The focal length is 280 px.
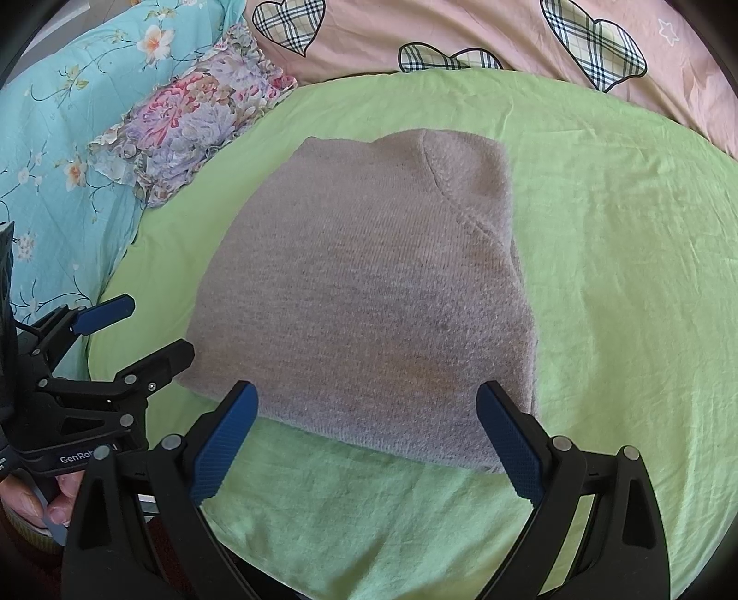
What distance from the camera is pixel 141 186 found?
0.406 meters

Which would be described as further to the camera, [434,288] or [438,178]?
[438,178]

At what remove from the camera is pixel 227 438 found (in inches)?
3.16

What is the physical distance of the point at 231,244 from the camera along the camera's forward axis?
0.631 feet

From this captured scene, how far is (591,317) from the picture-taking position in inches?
6.45

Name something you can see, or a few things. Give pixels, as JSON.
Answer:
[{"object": "green sheet", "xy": [622, 278]}]

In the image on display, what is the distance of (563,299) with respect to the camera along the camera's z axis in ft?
0.584

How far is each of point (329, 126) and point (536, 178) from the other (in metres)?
0.308

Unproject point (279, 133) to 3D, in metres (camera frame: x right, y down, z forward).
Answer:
(-0.152, -0.302, 0.419)

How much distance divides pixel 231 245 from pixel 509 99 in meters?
0.436

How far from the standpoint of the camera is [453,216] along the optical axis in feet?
0.546

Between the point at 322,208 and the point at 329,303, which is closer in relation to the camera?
the point at 329,303

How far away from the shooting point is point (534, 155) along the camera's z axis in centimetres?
25.7

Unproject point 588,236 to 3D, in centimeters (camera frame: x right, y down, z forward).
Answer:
(20.9, -6.4, 20.1)

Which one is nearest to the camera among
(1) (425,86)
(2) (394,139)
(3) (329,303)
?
(3) (329,303)

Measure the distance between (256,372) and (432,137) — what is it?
239mm

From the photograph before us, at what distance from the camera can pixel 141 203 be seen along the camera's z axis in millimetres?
422

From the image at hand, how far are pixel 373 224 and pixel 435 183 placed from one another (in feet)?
0.234
